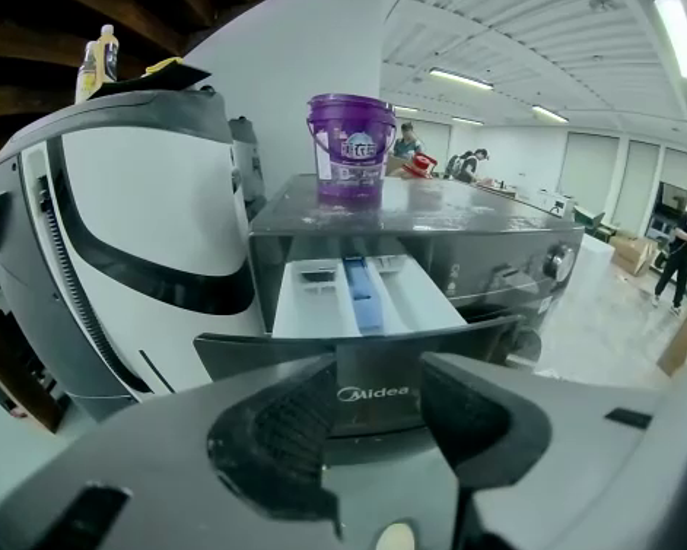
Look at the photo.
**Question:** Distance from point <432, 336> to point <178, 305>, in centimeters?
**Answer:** 50.1 cm

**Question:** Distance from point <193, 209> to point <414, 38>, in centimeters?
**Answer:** 391.4 cm

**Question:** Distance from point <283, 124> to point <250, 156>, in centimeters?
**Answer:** 46.3 cm

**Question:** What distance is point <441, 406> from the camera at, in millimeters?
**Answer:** 85 mm

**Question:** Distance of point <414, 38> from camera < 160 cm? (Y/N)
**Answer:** N

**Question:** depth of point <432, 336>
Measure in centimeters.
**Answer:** 11.5 cm

